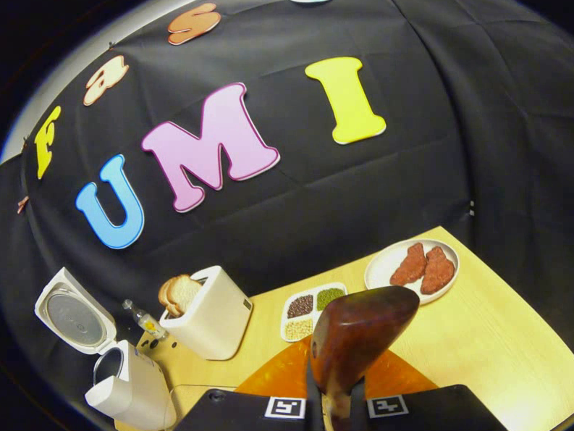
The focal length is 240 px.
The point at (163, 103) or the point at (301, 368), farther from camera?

The point at (163, 103)

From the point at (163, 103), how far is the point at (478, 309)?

Roughly 92.9 centimetres

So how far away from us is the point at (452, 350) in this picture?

Roughly 20.5 centimetres

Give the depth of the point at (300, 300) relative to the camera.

Roughly 49.0 centimetres

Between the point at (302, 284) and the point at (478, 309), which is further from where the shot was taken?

The point at (302, 284)

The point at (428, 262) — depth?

Roughly 37.9 centimetres

